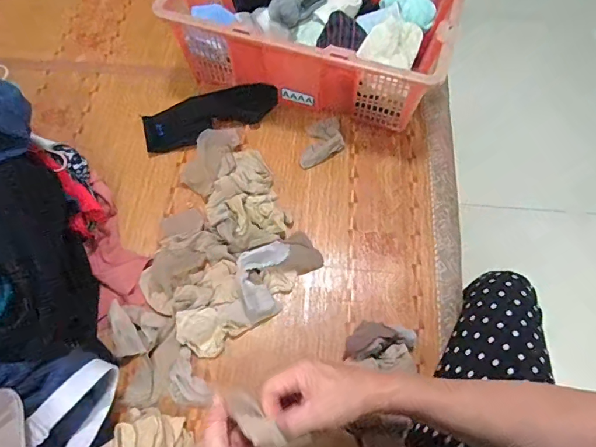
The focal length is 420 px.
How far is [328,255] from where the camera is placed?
2.166ft

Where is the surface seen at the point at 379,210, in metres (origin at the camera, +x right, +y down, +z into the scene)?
(0.132, -0.021, 0.694)

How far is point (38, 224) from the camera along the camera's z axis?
1.778ft

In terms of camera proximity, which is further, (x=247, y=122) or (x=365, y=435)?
(x=247, y=122)

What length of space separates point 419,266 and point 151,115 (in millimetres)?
532

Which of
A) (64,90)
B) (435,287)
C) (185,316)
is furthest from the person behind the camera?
(64,90)

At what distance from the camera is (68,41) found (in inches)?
33.20

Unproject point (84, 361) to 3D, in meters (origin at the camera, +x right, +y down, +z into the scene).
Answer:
(-0.254, 0.164, 0.504)

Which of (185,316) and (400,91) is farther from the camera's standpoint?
(400,91)

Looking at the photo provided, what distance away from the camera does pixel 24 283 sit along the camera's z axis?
1.633 feet

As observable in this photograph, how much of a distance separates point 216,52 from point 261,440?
0.595m

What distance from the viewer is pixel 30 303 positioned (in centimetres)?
49.6

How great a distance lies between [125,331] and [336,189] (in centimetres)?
38.4

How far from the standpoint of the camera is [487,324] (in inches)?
22.35

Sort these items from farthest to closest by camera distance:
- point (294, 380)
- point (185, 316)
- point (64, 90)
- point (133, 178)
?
1. point (64, 90)
2. point (133, 178)
3. point (185, 316)
4. point (294, 380)

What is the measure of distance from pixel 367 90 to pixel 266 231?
284mm

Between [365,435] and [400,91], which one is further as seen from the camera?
[400,91]

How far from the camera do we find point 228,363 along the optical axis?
0.586 m

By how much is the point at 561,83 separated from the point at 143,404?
4.675 ft

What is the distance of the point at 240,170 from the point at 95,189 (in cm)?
22.6

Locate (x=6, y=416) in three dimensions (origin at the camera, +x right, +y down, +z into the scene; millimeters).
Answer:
(-272, 180, 396)

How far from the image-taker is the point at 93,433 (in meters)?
0.492

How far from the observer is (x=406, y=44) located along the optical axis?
0.716 meters
